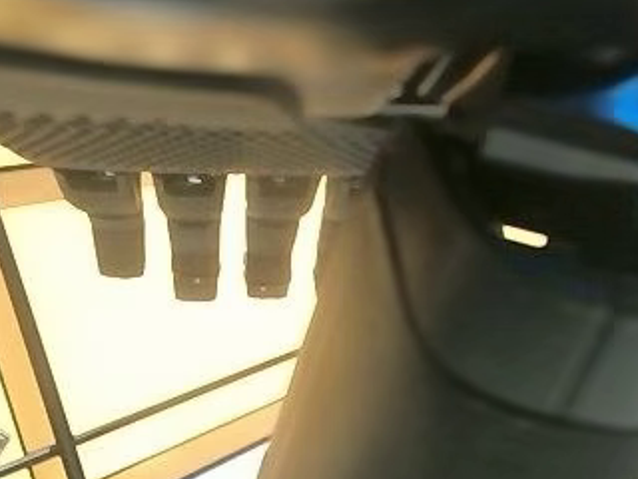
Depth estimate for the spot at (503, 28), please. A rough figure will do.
5 centimeters
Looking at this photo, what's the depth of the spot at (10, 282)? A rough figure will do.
50 centimeters
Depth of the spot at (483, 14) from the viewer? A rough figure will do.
5 centimeters
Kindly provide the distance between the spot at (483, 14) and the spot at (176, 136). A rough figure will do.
3 centimeters
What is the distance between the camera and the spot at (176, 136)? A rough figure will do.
7 centimeters
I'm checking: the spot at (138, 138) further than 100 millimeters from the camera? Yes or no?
No
